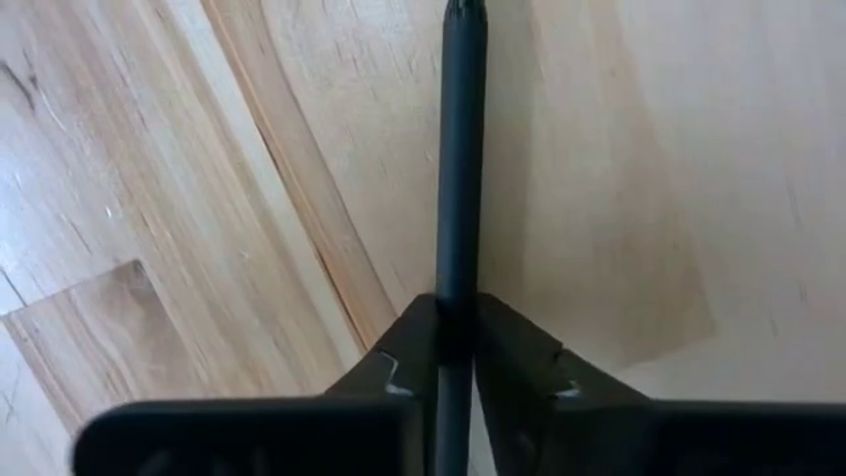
- Euclidean distance, fingertips → the black pen at (460, 185)?
- 3.6 cm.
